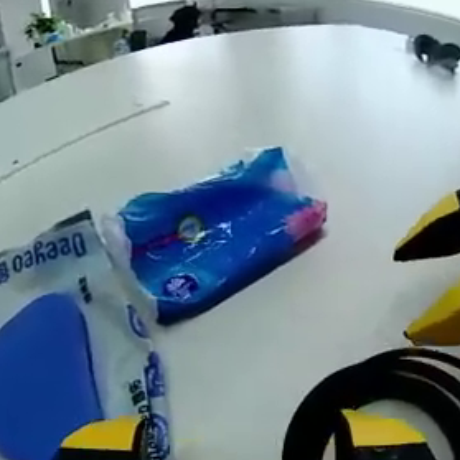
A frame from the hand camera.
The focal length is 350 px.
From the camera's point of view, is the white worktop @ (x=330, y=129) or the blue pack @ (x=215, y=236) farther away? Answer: Of the blue pack @ (x=215, y=236) and the white worktop @ (x=330, y=129), the more distant from the viewpoint is the white worktop.
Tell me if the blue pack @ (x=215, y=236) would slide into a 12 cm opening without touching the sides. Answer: Yes
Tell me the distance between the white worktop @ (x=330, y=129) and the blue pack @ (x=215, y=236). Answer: Measured in 3D, the distance from the white worktop @ (x=330, y=129) to the blue pack @ (x=215, y=236) is 235 mm.
